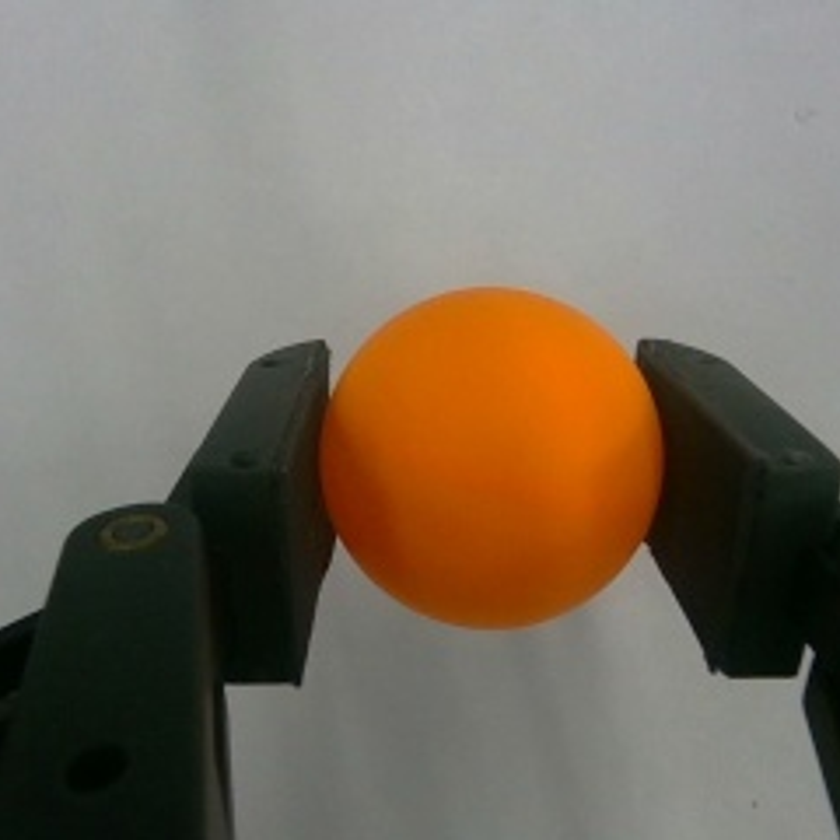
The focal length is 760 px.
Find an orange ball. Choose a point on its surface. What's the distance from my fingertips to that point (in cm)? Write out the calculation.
Where the fingertips would meet: at (488, 478), depth ≈ 11.2 cm
Orange ball: at (488, 428), depth ≈ 8.8 cm
Ahead = object depth - fingertip depth = 8.8 - 11.2 = -2.4 cm
Right of the fingertips ≈ -0.2 cm
Down from the fingertips ≈ -0.7 cm
Total distance = √(ahead² + right² + down²) = √((-2.4)² + (-0.2)² + (-0.7)²) = 2.5 cm
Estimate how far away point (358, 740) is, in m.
0.15
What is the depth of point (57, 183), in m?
0.16
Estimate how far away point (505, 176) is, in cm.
15.8
